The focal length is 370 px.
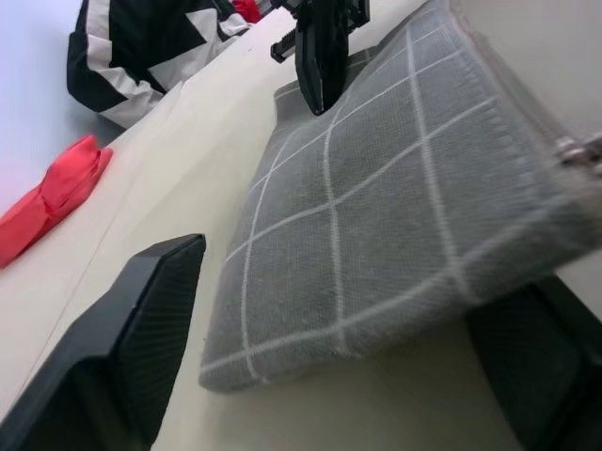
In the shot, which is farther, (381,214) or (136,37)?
(136,37)

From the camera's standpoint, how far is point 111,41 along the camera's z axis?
2.665ft

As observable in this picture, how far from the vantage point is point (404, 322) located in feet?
0.228

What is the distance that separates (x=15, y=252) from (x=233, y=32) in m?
0.676

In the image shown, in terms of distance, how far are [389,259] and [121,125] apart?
93.3 centimetres

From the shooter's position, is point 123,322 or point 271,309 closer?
point 123,322

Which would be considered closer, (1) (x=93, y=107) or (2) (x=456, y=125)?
(2) (x=456, y=125)

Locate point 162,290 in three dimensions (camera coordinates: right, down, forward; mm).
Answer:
(-26, 12, 70)

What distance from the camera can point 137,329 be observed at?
0.199ft

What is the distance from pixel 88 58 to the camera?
0.788m

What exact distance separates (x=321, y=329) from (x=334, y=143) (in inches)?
2.45

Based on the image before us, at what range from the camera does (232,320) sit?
107mm

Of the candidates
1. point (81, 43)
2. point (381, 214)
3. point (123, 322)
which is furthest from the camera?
point (81, 43)

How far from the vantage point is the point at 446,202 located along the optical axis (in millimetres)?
67

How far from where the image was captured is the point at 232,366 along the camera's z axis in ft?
0.329

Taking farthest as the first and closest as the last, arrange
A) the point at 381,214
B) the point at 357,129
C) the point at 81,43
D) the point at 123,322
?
the point at 81,43, the point at 357,129, the point at 381,214, the point at 123,322

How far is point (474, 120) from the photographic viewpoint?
2.95 inches

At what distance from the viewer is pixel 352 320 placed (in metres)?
0.076

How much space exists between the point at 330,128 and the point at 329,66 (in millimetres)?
107

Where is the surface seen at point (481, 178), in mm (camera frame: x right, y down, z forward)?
(32, -9, 65)

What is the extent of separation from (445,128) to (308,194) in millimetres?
47

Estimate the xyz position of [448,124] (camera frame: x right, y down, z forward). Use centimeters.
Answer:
(3.3, -2.3, 8.1)

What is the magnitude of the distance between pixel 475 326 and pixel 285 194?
0.236 feet
